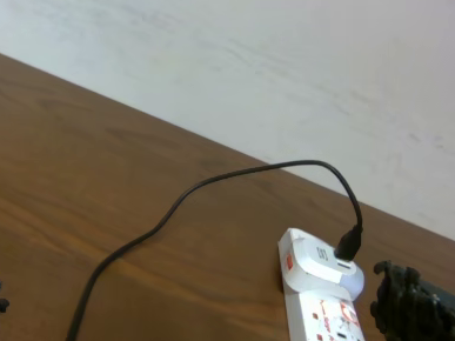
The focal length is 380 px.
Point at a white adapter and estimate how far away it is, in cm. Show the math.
Location: (322, 279)
Edges: (287, 311), (351, 303)
Apparent size = sqrt((351 - 287)^2 + (311 - 303)^2) = 64 px
True size ≈ 5.7 cm
Depth = focal length * true size / apparent size = 380 * 5.7 / 64 = 33.8 cm
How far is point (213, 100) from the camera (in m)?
0.59
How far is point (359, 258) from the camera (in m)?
0.46
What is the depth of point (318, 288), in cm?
33.9
